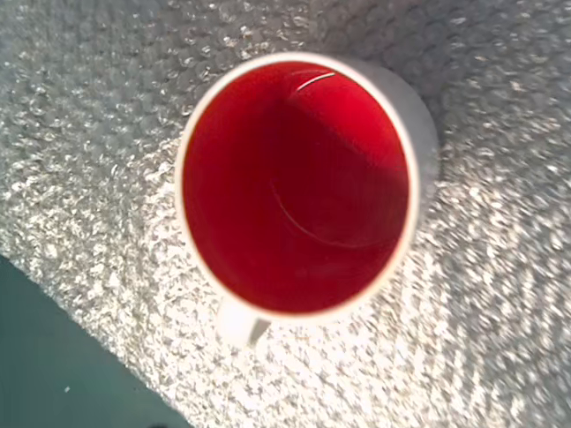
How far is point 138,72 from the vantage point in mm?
295

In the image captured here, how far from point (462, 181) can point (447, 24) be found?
0.064m

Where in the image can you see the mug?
[298, 181]

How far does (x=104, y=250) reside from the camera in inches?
12.48

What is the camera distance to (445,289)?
264 mm

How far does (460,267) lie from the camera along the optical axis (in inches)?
10.24

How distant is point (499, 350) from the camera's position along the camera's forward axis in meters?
0.261

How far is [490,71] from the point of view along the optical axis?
0.796 ft

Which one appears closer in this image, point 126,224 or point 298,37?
point 298,37

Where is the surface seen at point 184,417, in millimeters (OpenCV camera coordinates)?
(-48, 94, 320)

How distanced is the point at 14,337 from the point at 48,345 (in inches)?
0.83

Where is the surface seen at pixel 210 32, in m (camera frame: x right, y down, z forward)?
(-0.034, -0.081, 0.280)

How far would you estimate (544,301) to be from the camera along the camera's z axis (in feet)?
0.824

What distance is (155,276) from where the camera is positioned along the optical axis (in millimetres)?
310

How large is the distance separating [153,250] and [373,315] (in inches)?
4.47

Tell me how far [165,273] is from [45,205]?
2.87 inches
